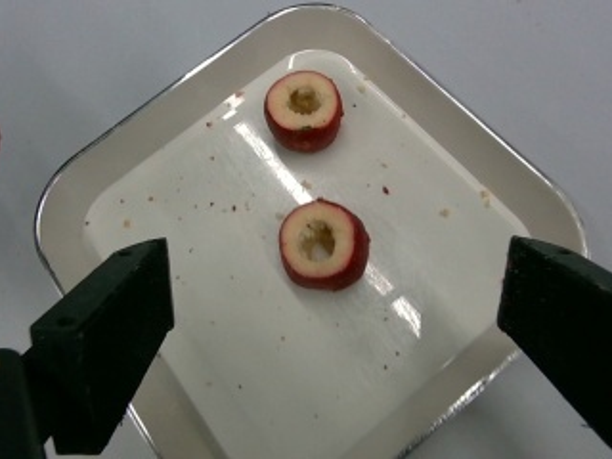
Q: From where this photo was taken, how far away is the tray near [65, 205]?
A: 0.159 meters
